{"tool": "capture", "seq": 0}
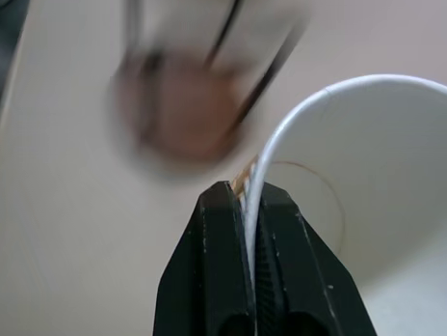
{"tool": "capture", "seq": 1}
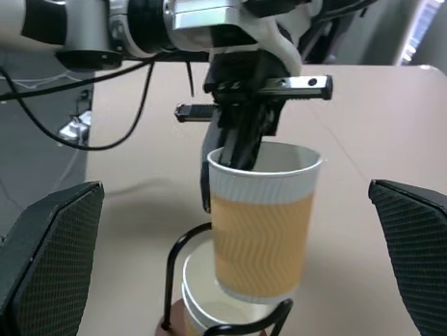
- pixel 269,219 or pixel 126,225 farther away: pixel 126,225
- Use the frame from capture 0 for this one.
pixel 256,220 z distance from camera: 2.9 inches
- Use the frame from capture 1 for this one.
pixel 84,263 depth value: 3.4 inches
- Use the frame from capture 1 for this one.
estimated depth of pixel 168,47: 13.8 inches
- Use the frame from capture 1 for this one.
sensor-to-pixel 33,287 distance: 2.4 inches
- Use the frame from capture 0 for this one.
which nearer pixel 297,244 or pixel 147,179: pixel 297,244
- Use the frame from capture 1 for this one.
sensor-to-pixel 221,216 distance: 9.3 inches
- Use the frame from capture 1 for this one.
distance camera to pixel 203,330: 10.1 inches
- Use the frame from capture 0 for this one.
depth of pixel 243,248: 2.6 inches
